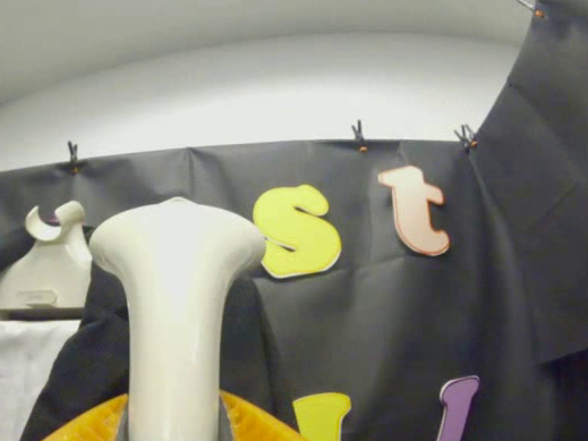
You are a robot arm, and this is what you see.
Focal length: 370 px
> Do you think the point at (x=402, y=206) or the white shirt at (x=16, y=384) is closer to the camera?
the white shirt at (x=16, y=384)
> Do you think the point at (x=248, y=208) or the point at (x=408, y=398) is closer to the camera?
the point at (x=408, y=398)
> Do you think the point at (x=335, y=357) or the point at (x=434, y=144) is closer to the camera?
the point at (x=335, y=357)
> Do you think the point at (x=361, y=181) or the point at (x=161, y=437) is closer to the camera?
the point at (x=161, y=437)
> In three-dimensional space, how far apart are the point at (x=335, y=357) and the white shirt at (x=16, y=384)?
23.8 inches
